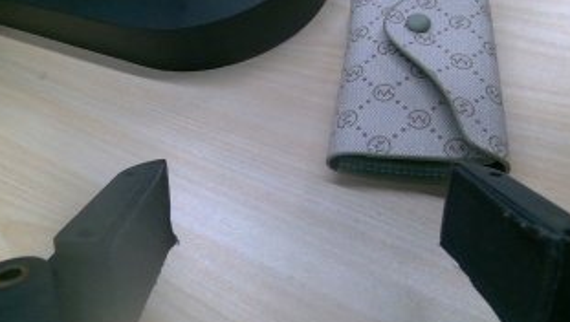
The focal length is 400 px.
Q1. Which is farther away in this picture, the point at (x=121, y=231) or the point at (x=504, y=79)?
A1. Of the point at (x=121, y=231) and the point at (x=504, y=79), the more remote from the camera is the point at (x=504, y=79).

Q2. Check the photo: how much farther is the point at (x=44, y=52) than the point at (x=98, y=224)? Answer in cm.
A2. Taking the point at (x=98, y=224) as the reference, the point at (x=44, y=52) is farther away by 17.6 centimetres.

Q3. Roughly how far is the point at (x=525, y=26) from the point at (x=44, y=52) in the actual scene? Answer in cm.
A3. The real-world distance between the point at (x=525, y=26) and the point at (x=44, y=52) is approximately 27.2 centimetres.

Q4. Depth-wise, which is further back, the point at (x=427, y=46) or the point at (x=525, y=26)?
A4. Of the pair the point at (x=427, y=46) and the point at (x=525, y=26), the one farther out is the point at (x=525, y=26).

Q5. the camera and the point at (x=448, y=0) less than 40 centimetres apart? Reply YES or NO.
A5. YES.

